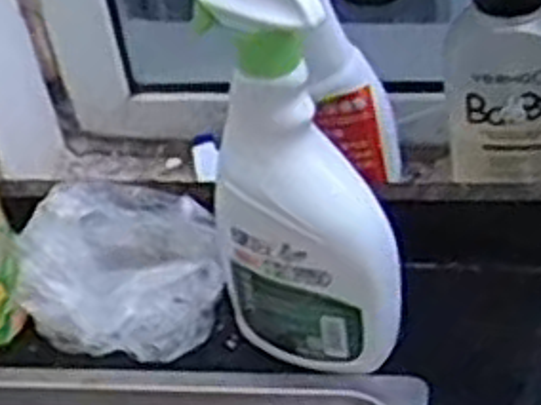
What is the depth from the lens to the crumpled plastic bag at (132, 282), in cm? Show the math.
Edge pixels: (18, 272), (223, 272)
True size parallel to the image plane ≈ 12.4 cm
Size in the image = 223 - 18 = 205 px
Focal length ≈ 1100 px
Distance = focal length · true size / size in the image = 1100 · 12.4 / 205 = 66.5 cm
